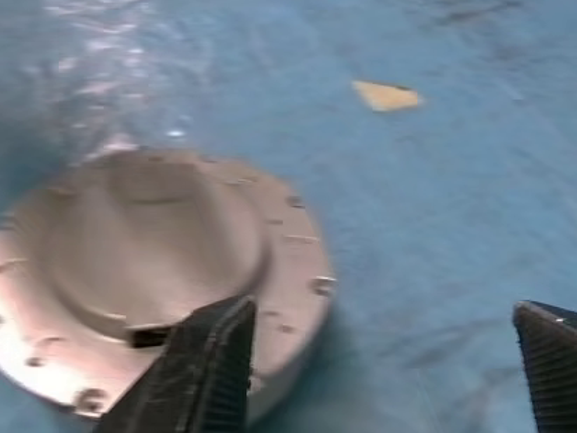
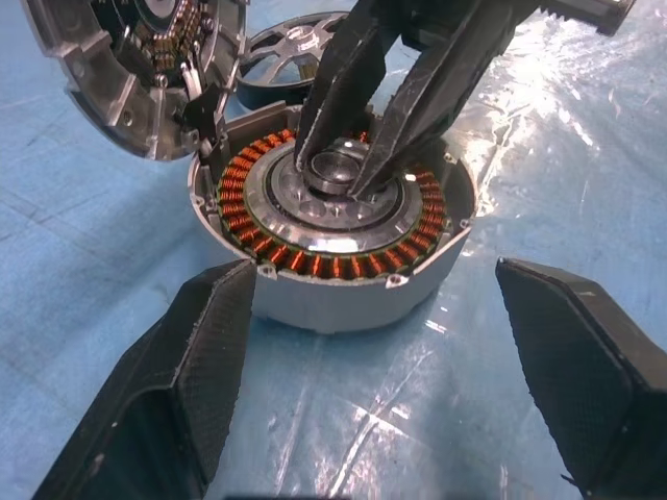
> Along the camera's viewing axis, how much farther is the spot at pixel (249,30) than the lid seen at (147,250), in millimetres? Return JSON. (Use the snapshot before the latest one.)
{"estimate_mm": 146}
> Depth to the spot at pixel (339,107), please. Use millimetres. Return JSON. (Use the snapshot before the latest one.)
{"estimate_mm": 249}
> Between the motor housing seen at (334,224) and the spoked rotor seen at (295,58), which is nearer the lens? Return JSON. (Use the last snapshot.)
{"estimate": "motor housing"}
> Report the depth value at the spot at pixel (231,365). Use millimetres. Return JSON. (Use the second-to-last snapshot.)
{"estimate_mm": 81}
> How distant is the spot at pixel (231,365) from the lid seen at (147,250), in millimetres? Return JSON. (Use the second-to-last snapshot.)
{"estimate_mm": 77}
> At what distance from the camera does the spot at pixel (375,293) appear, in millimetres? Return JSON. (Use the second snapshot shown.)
{"estimate_mm": 107}
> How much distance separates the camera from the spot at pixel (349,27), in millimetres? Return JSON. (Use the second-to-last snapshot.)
{"estimate_mm": 293}
